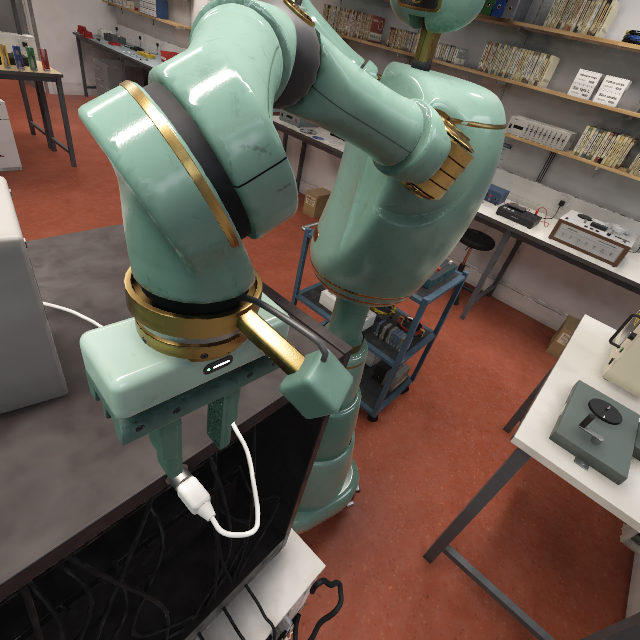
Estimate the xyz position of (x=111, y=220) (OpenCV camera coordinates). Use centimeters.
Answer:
(-180.5, -86.1, 332.8)

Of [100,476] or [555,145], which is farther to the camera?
[555,145]

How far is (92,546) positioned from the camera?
0.586 metres

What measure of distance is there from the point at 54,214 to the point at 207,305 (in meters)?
3.831

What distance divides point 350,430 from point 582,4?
3.018 meters

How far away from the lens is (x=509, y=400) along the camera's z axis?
2.541m

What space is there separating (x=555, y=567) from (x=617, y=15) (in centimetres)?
327.4

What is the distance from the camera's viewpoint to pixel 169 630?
2.216 feet

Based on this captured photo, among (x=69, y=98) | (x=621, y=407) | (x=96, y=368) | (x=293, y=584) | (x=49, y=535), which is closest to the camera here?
(x=96, y=368)

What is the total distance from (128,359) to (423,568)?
6.006 feet

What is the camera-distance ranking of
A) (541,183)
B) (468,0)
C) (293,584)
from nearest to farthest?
(468,0) < (293,584) < (541,183)

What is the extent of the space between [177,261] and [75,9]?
312.07 inches

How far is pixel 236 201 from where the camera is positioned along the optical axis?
0.495ft

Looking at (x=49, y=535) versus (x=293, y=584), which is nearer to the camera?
(x=49, y=535)

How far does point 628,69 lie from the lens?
8.286 feet

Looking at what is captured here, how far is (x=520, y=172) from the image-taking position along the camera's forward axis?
3.139 metres

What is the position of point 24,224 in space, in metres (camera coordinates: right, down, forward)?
(-2.317, -0.749, 3.014)

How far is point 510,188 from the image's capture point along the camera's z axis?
318.4 cm

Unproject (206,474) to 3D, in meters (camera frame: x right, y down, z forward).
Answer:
(-0.210, 0.285, 0.710)

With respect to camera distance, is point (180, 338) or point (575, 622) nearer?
point (180, 338)

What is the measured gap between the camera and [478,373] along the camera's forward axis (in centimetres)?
269.7

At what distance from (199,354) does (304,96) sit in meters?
0.339

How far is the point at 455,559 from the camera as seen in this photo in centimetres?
152.5
